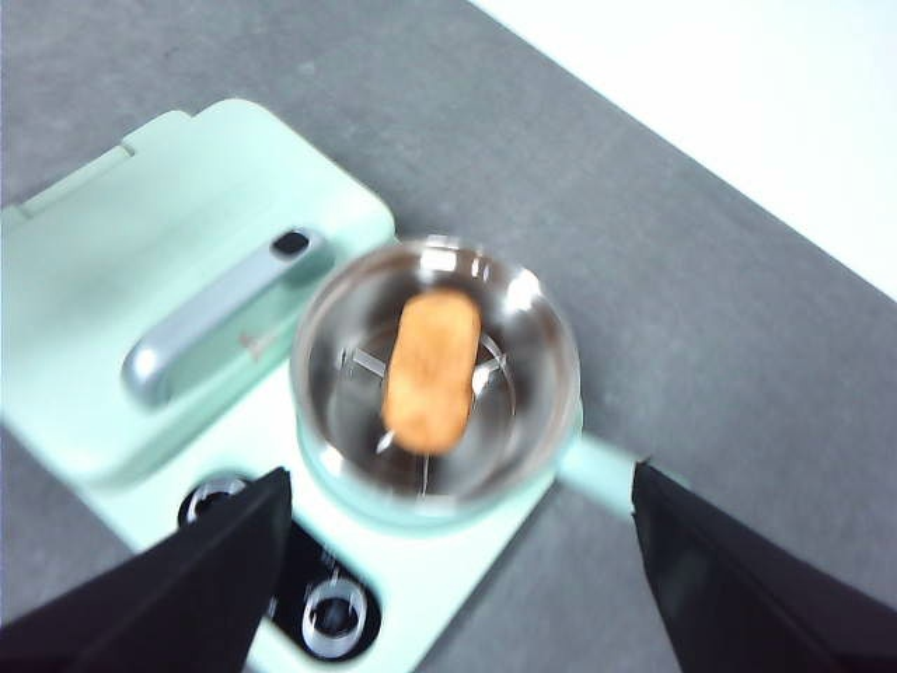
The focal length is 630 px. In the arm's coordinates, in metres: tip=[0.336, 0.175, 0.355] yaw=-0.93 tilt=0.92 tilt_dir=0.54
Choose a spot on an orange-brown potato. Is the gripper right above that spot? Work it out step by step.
Orange-brown potato: at (428, 398)
Spot straight below the gripper: (390, 633)
Offset right in the picture: about 0.009 m
Offset up in the picture: about 0.104 m
Picture right, in the arm's axes = (cos(yaw), sin(yaw)) = (cos(-0.93), sin(-0.93)) = (0.598, -0.802)
Picture up, in the arm's axes = (-sin(yaw), cos(yaw)) = (0.802, 0.598)
Move = offset right * picture right + offset up * picture up = 0.009 * (0.598, -0.802) + 0.104 * (0.802, 0.598) = (0.089, 0.055) m
Target = tip + move = (0.336, 0.175) + (0.089, 0.055) = (0.425, 0.230) m
Distance to move = sqrt(0.089^2 + 0.055^2) = 0.105 m
Lined up (within 0.02 m)? 0.105 >= 0.02, so no
